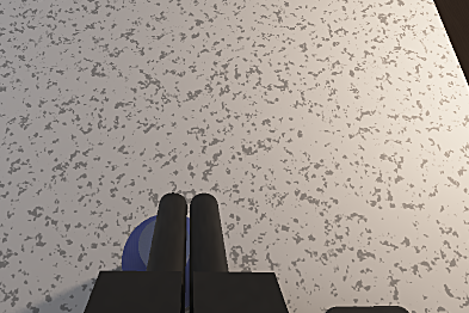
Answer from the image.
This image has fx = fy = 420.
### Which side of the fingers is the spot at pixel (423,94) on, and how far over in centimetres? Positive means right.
26.5

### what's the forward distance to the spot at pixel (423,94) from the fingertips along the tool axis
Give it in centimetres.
30.8

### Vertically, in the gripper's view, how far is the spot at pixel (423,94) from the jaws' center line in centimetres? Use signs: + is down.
-0.2

